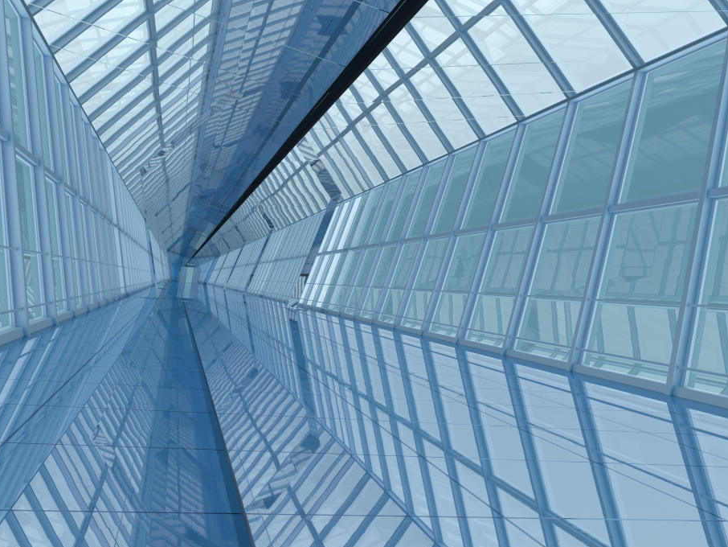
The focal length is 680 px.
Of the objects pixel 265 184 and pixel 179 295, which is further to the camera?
pixel 179 295

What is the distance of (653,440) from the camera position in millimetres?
5118

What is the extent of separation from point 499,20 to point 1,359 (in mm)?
5787

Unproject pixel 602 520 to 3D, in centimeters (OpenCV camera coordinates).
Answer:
(95, 93, 314)

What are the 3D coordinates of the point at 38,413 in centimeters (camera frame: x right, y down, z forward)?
(-181, 74, 415)

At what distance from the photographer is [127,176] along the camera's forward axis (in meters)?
24.1

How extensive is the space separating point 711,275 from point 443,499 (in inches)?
1823

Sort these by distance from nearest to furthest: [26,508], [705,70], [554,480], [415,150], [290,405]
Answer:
[26,508], [554,480], [290,405], [415,150], [705,70]

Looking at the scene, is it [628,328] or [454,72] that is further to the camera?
[628,328]

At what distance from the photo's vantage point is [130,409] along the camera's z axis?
4.53m

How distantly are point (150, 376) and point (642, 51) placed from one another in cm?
765

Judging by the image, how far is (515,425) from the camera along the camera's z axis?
519 centimetres

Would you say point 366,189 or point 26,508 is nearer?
point 26,508

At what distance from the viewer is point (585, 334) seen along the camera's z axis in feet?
33.0

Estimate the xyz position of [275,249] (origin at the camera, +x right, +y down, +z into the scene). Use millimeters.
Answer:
(-5630, -1493, 44621)

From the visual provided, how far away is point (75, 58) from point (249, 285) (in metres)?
32.9

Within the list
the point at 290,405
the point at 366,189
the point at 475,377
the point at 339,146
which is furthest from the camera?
the point at 366,189

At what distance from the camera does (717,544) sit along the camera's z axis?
2.98m

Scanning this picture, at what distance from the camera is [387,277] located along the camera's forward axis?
64.9ft

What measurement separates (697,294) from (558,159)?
4.65m

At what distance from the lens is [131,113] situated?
1503 cm

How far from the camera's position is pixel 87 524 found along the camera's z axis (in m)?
2.53

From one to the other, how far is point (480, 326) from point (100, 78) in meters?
24.5
